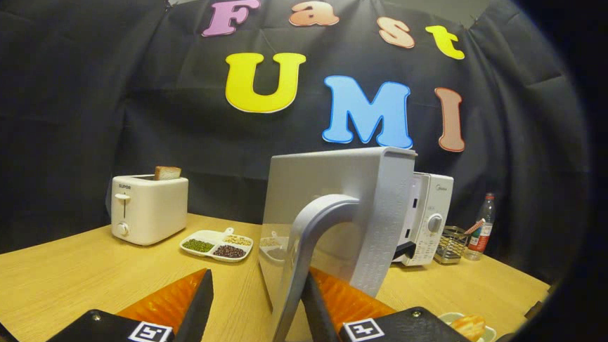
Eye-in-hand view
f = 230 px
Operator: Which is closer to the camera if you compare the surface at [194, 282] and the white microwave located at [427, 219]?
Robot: The surface at [194, 282] is closest.
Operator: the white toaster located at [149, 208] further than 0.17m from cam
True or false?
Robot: True
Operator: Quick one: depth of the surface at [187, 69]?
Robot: Maybe 0.776m.
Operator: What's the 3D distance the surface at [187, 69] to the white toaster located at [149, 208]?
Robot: About 0.716m.
